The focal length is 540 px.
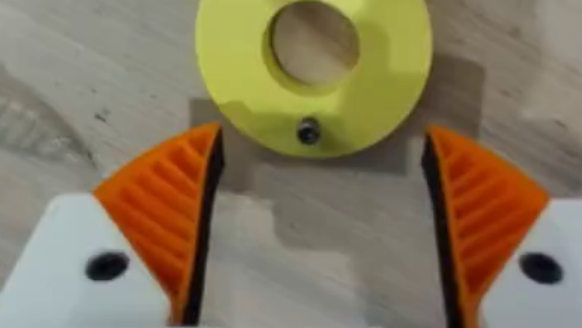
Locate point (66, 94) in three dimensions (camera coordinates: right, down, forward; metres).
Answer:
(-0.100, -0.031, 0.244)

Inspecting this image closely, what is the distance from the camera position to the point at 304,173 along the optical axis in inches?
9.55

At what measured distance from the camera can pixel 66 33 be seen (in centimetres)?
23.2

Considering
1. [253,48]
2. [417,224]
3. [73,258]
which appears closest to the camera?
[73,258]

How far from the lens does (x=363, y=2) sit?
19.3 centimetres

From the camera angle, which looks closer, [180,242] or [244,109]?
[180,242]

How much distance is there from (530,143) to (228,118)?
0.127m

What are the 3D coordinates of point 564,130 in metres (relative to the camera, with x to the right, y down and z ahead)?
(0.111, -0.014, 0.216)

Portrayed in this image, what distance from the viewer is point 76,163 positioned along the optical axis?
25.9cm

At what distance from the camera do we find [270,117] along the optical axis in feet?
0.714

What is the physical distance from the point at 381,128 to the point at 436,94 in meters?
0.029

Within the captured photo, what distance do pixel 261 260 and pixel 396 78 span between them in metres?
0.114

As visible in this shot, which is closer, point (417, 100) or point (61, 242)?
point (61, 242)

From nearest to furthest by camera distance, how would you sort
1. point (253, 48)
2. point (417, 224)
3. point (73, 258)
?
1. point (73, 258)
2. point (253, 48)
3. point (417, 224)

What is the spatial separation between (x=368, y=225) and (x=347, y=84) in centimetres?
7.3

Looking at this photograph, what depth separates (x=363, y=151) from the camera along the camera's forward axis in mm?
234

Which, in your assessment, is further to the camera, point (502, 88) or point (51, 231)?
point (502, 88)

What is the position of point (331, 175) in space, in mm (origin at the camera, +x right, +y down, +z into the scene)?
(18, 5, 241)

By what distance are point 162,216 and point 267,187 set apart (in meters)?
0.081

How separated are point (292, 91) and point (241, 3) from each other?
0.039 metres

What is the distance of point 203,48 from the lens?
8.25 inches

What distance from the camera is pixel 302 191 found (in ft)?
0.808

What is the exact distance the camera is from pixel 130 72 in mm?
235
